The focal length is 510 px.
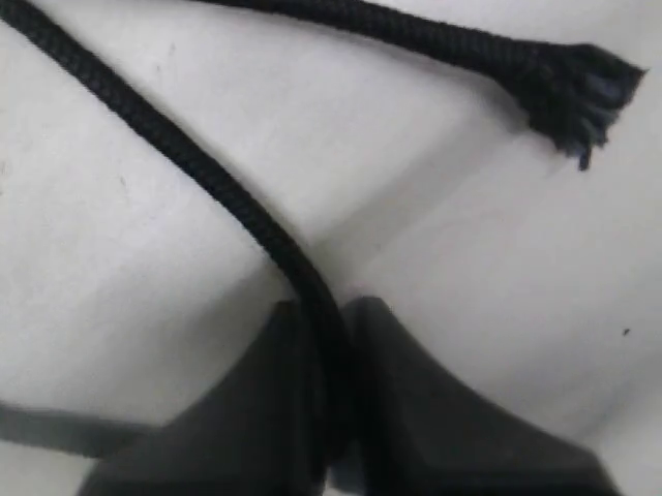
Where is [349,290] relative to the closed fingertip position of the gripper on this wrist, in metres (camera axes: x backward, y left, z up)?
(-0.001, -0.003, 0.016)

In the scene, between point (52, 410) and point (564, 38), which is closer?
point (564, 38)

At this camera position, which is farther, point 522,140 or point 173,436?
point 522,140

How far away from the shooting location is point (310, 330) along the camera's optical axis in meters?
0.114

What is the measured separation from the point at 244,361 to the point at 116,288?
0.162 feet

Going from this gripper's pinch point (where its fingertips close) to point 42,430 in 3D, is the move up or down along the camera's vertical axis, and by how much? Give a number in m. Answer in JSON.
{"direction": "down", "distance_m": 0.020}

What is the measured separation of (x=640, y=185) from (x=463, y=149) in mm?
40

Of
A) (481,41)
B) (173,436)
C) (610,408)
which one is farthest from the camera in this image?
(610,408)

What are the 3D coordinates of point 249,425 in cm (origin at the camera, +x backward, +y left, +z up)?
(-6.7, 1.0, -2.6)

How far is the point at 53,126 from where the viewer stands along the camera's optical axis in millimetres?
113

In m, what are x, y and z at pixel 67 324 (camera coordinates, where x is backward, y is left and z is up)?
(-0.123, 0.063, -0.024)

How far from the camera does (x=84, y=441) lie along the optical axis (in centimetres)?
13.0

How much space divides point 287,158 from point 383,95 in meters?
0.025

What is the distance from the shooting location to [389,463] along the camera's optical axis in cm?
7.2

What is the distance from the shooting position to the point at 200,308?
0.122 meters

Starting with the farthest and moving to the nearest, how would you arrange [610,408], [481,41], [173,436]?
[610,408]
[481,41]
[173,436]

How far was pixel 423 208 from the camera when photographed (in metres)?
0.116

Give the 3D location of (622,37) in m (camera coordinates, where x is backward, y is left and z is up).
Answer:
(-0.107, -0.061, 0.039)

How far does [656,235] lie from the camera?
0.116m

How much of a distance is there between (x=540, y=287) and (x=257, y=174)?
71 mm

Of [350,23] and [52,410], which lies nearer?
[350,23]

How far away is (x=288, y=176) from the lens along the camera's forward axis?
115mm

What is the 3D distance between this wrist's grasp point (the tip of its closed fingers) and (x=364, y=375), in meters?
0.020

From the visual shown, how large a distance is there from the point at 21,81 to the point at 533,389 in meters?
0.137

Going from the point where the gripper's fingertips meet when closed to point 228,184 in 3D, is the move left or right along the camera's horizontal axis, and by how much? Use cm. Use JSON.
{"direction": "left", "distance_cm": 2.4}

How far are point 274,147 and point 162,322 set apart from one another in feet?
0.165

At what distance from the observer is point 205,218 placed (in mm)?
117
